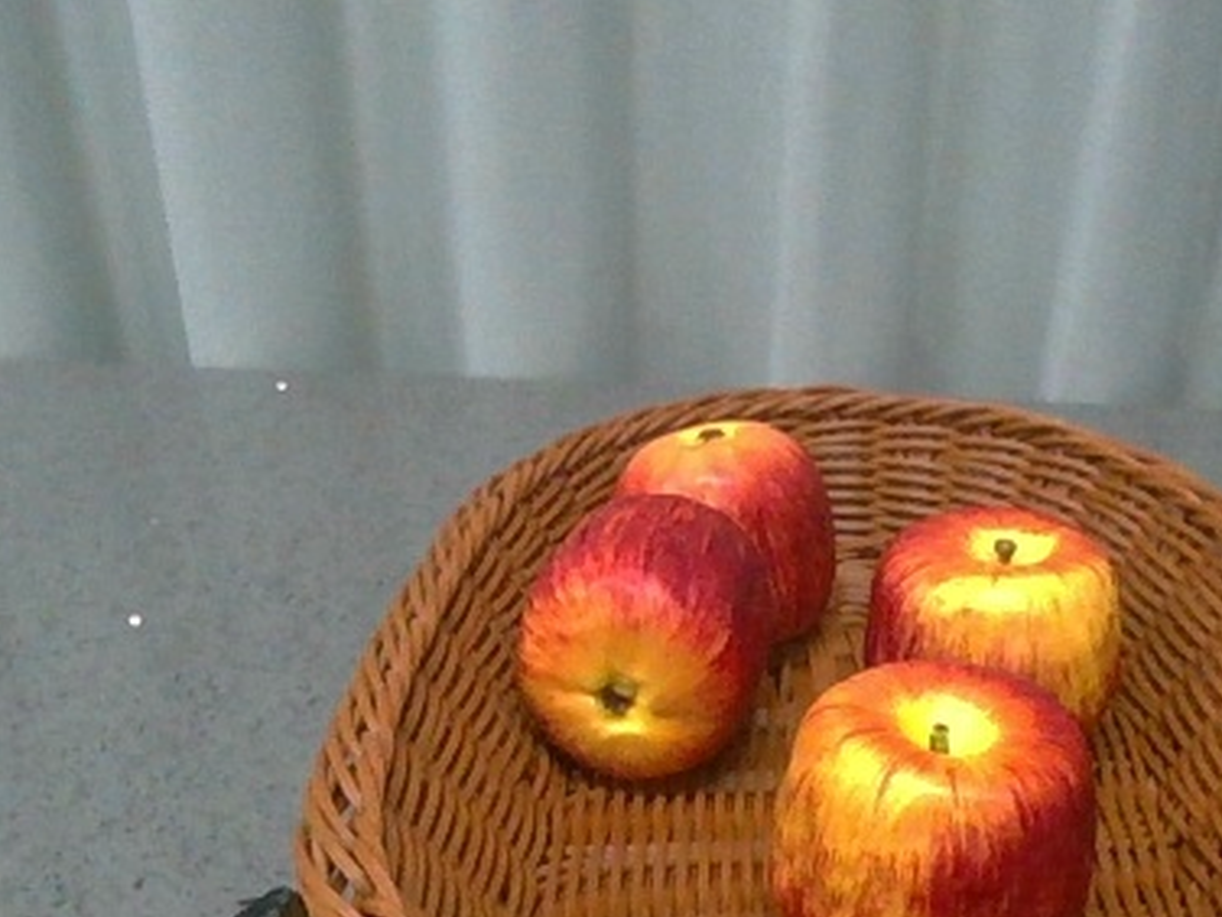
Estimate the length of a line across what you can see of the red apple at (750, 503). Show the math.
Physical span: about 6.6 cm
Edge pixels: (674, 434), (835, 581)
Span in the image = sqrt((835 - 674)^2 + (581 - 434)^2) = 218 px
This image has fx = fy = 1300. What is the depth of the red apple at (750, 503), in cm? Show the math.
Depth = focal length * physical span / span in the image = 1300 * 6.6 / 218 = 39.4 cm
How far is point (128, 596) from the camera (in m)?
0.465
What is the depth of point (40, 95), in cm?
66.7
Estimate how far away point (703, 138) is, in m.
0.649
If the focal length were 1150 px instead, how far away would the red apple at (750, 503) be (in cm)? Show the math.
Depth = focal length * physical span / span in the image = 1150 * 6.6 / 218 = 34.8 cm
